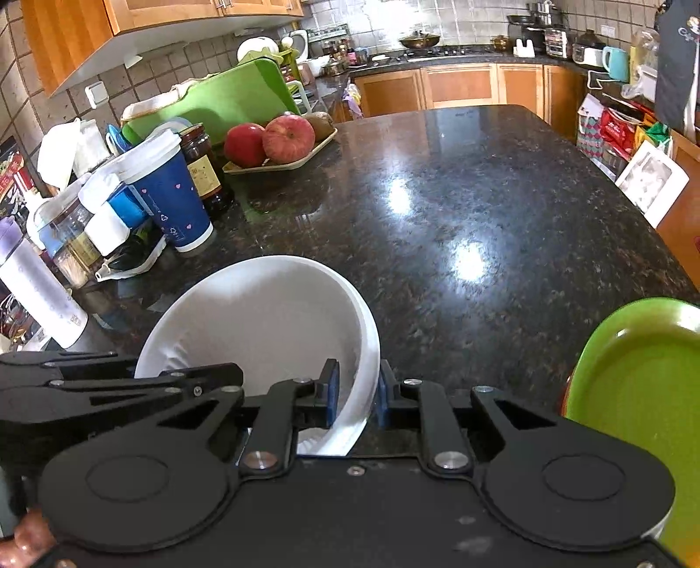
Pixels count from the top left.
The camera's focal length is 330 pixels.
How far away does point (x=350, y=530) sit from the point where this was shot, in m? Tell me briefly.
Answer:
The z-distance from the camera to point (x=350, y=530) is 0.040 metres.
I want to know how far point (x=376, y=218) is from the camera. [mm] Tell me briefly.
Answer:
From where the picture was taken, point (x=376, y=218) is about 335 millimetres away.
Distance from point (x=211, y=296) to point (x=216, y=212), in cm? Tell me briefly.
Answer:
In the real scene, point (x=216, y=212) and point (x=211, y=296) are separated by 30.4 centimetres, point to point.
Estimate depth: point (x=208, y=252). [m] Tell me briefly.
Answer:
In camera coordinates, point (x=208, y=252) has a depth of 0.370 metres.
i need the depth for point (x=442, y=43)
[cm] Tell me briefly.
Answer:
The z-distance from the camera to point (x=442, y=43) is 222.8 centimetres.
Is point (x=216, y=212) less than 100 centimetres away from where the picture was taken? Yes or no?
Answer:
Yes
